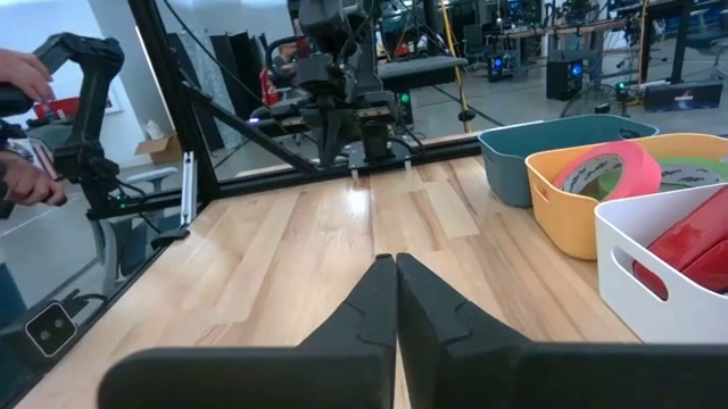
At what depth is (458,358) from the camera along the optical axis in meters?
0.058

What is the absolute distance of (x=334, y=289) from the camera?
41.2 cm

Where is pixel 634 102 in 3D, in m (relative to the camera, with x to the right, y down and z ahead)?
(2.538, -0.970, 3.423)

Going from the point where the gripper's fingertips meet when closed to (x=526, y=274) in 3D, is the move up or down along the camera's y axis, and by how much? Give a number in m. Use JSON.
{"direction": "down", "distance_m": 0.051}

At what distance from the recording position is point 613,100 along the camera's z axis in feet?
11.162

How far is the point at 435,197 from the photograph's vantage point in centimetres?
59.0

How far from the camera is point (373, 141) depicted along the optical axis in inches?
28.88

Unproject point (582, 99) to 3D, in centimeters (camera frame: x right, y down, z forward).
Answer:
(204.5, -99.5, 340.7)

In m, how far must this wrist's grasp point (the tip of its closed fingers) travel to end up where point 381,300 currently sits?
0.035

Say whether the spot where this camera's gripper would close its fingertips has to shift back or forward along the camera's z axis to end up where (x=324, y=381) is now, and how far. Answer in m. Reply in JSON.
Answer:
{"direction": "back", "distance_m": 0.074}

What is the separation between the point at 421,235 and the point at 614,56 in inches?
167.06

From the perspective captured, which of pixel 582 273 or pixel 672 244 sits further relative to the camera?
pixel 582 273

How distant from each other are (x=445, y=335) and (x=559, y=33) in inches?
173.82

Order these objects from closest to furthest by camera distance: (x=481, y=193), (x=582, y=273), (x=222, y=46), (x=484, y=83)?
(x=582, y=273) → (x=481, y=193) → (x=222, y=46) → (x=484, y=83)

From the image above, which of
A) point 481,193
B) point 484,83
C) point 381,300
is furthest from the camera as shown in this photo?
point 484,83

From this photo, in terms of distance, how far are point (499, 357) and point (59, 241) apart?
3371mm

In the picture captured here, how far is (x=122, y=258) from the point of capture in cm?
125.3

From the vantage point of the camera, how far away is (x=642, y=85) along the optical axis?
3.367 meters

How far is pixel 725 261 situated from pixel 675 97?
13.514 ft

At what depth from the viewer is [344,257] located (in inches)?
18.53

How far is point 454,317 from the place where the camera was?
0.223ft

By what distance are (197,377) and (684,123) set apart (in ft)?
13.266

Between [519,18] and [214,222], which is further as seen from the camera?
[519,18]

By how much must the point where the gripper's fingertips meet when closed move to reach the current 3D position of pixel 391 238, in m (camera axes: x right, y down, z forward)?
(0.028, 0.024, 0.386)

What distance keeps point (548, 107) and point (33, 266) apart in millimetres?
4122

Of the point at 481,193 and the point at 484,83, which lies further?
the point at 484,83

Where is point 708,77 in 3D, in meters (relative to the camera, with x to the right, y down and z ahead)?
(3.141, -1.171, 3.336)
